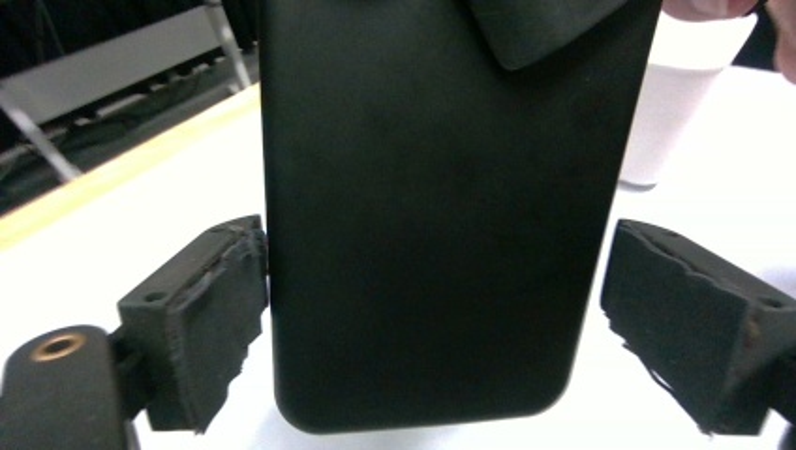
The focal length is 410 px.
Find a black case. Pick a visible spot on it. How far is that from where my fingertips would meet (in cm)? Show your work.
Where the fingertips would meet: pixel (432, 252), depth: about 11.4 cm
Black case: pixel (443, 156), depth: about 8.0 cm
Forward = object depth - fingertip depth = 8.0 - 11.4 = -3.4 cm
Right of the fingertips: about -0.1 cm
Down from the fingertips: about -2.1 cm
Straight-line distance = sqrt(forward^2 + right^2 + down^2) = sqrt((-3.4)^2 + (-0.1)^2 + (-2.1)^2) = 4.0 cm
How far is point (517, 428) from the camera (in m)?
0.192
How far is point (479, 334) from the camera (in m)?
0.094
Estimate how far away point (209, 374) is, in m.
0.069
